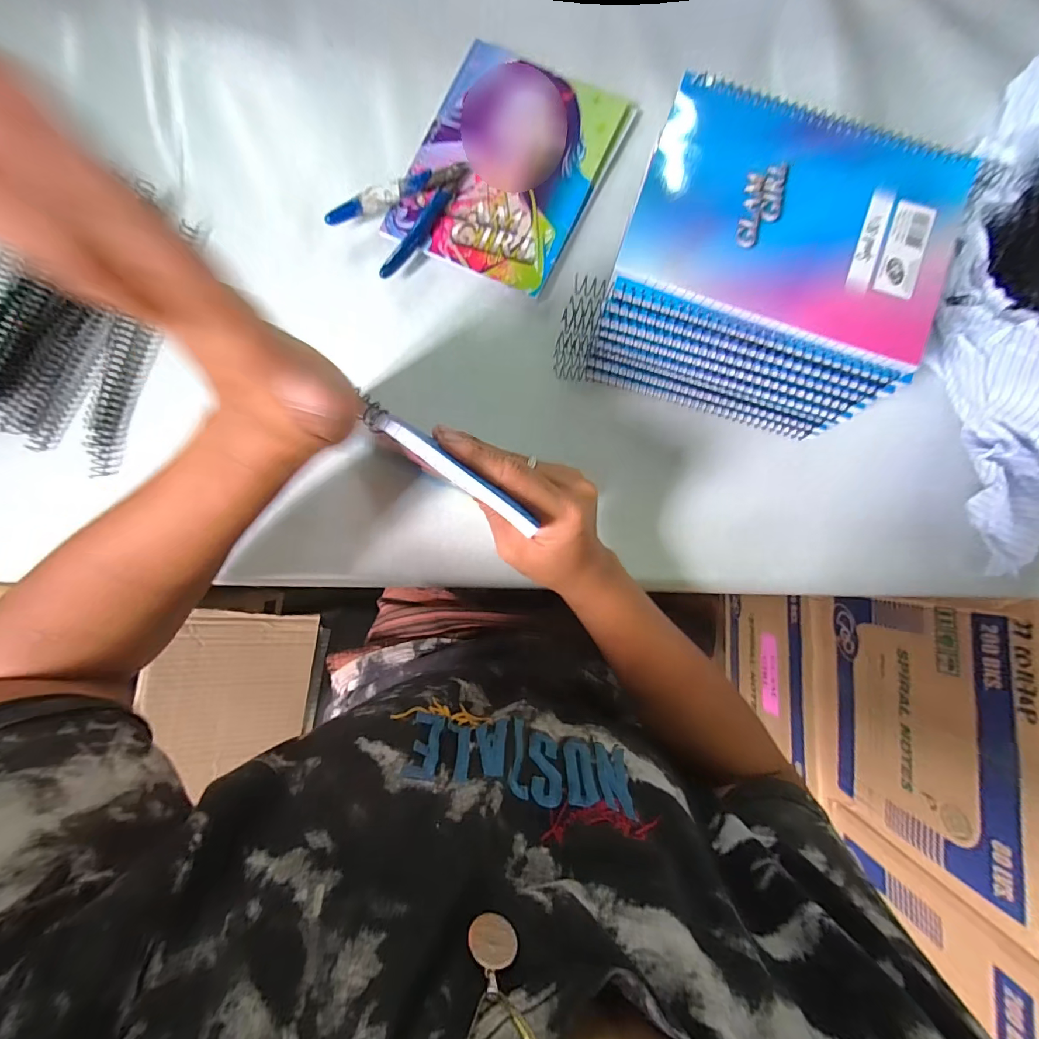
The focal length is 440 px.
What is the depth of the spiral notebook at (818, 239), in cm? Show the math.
Opposite edges: (648, 168), (950, 263)
Actual span ≈ 20.2 cm
Span in pixels = √((950 - 648)² + (263 - 168)²) = 317 px
Distance = focal length × actual span / span in pixels = 440 × 20.2 / 317 = 28.0 cm
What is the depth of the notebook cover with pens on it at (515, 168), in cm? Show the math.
Opposite edges: (556, 73), (459, 267)
Actual span ≈ 18.5 cm
Span in pixels = √((556 - 459)² + (267 - 73)²) = 217 px
Distance = focal length × actual span / span in pixels = 440 × 18.5 / 217 = 37.5 cm
